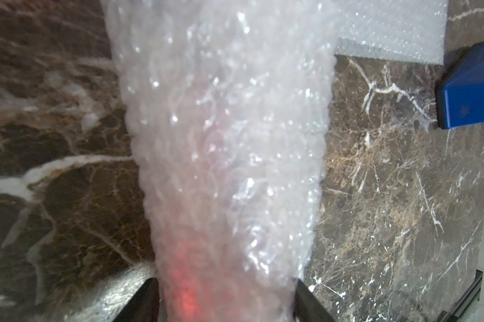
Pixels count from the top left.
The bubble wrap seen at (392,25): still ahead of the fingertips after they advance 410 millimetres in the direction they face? no
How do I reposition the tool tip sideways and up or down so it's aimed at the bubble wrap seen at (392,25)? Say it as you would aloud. one hundred sixty-five millimetres to the right; one hundred nineteen millimetres up
